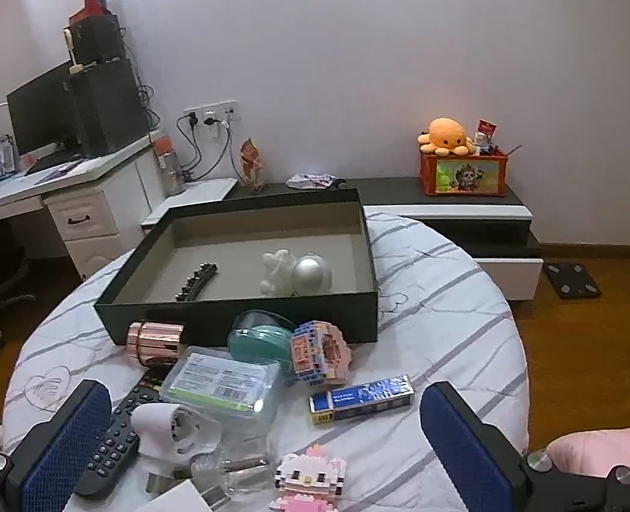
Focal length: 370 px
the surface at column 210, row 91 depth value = 1.43 meters
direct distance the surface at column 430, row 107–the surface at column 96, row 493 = 1.56 meters
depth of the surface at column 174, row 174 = 1.52 meters
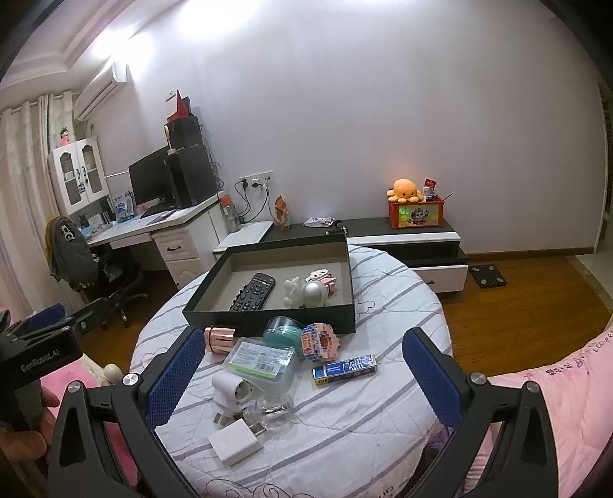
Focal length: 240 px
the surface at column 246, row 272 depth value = 0.54 meters
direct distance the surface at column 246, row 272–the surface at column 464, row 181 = 1.53 meters
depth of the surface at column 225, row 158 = 1.48 meters
